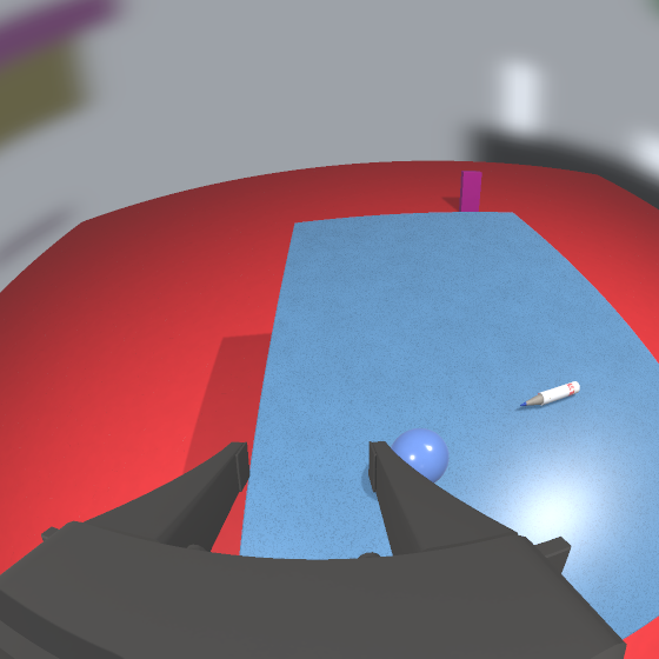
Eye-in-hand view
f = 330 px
(1) How far back is pixel 4,488 relative to the ball at pixel 423,452, as seen by the camera?
Solution: Roughly 0.563 meters
(2) How far back is pixel 181,417 relative to the marker at pixel 553,394, as seen by the camera?
Solution: Roughly 0.806 meters
(3) How far back is pixel 205,273 relative to pixel 657,371, as seen by the camera?
Solution: Roughly 1.701 meters
(4) How far back is pixel 474,335 relative to pixel 399,448, as seen by the camera?
Solution: Roughly 0.195 meters
